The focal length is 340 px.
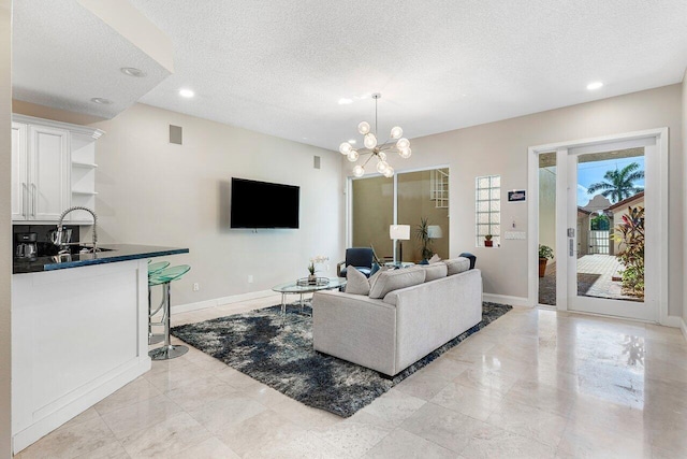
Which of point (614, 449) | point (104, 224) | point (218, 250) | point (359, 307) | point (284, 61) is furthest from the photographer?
point (218, 250)

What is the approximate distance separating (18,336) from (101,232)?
255 centimetres

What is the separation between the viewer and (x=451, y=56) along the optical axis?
330 cm

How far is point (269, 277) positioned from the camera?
20.0 ft

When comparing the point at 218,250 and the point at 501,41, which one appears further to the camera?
the point at 218,250

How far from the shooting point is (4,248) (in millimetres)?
1478

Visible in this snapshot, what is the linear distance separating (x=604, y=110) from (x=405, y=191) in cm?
342

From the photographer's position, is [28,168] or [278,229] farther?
[278,229]

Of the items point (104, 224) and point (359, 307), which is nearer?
point (359, 307)

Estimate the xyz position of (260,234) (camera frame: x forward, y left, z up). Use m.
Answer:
(5.94, 1.47, -0.09)

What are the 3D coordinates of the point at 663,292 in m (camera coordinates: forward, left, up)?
(4.14, -3.93, -0.78)

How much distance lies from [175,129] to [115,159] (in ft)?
3.08

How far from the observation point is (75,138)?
371cm

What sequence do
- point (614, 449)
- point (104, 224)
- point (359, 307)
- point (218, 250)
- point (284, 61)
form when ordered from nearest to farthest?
point (614, 449)
point (359, 307)
point (284, 61)
point (104, 224)
point (218, 250)

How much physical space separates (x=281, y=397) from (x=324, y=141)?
509 cm

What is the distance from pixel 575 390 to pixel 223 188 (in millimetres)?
5037

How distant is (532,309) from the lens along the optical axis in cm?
497

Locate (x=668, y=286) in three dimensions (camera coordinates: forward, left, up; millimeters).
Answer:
(4105, -3958, -693)

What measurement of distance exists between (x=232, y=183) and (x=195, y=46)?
7.87 feet

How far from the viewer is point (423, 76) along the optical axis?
376cm

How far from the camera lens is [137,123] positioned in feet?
14.7

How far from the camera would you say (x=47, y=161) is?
3447mm

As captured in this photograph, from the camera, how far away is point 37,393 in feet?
6.59
